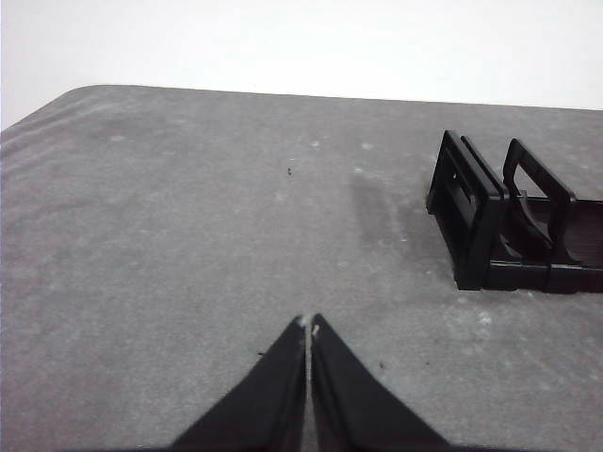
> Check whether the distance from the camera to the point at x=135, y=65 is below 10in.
No
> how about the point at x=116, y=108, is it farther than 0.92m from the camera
No
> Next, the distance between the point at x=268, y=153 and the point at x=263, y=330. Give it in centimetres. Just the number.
27.7
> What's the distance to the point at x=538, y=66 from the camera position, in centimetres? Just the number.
67.7
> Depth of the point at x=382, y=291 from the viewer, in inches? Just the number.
12.2
